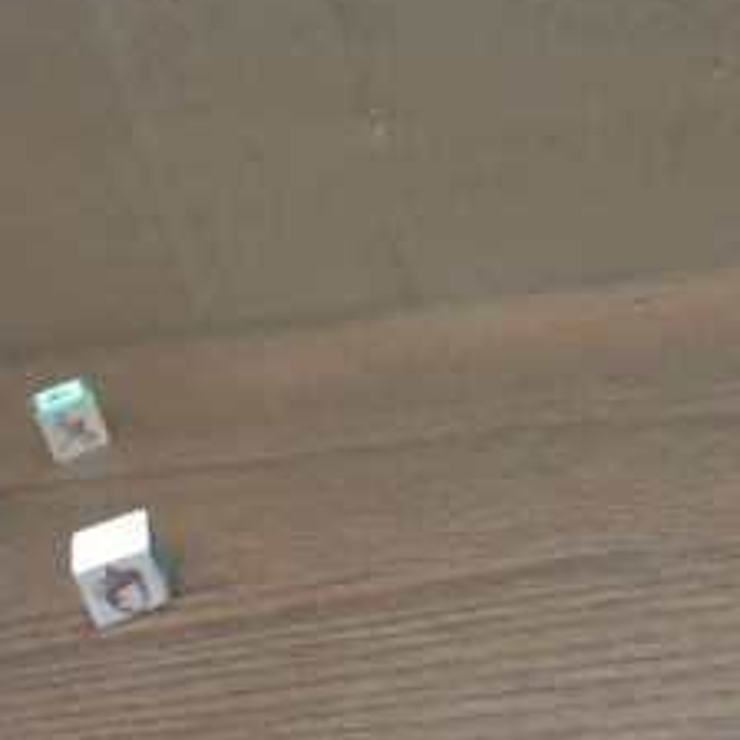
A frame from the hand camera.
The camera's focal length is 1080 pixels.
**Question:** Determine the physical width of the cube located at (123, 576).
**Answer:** 34 mm.

